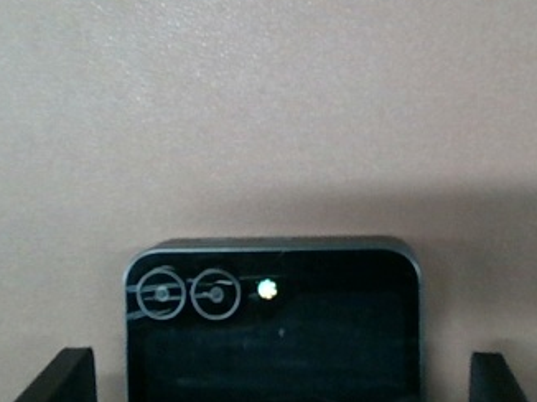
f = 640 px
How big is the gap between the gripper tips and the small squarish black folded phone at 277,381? That's about 1.0 centimeters.
